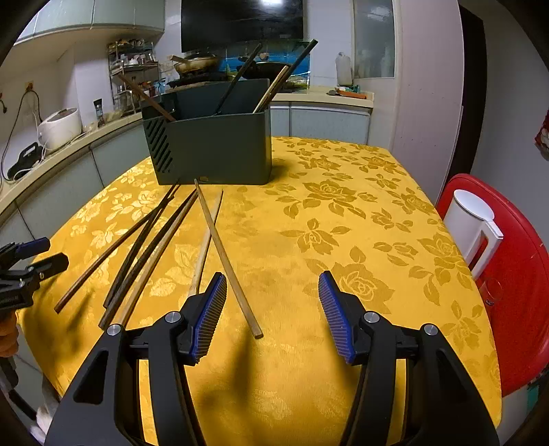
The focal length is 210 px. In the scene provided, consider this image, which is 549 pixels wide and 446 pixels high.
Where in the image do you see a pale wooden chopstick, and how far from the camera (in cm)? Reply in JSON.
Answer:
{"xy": [224, 258], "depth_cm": 20.3}

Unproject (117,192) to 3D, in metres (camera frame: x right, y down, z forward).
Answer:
(-0.316, -0.066, 0.343)

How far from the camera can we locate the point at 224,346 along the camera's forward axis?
0.446ft

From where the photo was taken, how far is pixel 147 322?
0.145 meters

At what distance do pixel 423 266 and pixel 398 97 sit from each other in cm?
66.4

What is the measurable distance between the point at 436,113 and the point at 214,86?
77.7 centimetres

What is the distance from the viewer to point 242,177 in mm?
326

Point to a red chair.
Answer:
(508, 274)

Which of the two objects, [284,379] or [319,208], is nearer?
[284,379]

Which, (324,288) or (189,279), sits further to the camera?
(189,279)

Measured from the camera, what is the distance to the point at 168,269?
0.640 ft

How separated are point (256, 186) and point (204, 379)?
27.4 cm

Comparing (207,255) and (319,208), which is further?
(319,208)

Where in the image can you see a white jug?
(471,223)

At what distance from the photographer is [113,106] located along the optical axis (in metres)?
0.960

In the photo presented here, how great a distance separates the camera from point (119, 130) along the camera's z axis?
2.510 feet

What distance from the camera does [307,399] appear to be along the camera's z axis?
4.04 inches

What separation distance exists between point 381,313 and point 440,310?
0.068 m

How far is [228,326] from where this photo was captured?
15.0 cm

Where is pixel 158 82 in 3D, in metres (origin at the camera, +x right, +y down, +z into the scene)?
(-0.860, -1.075, 1.151)
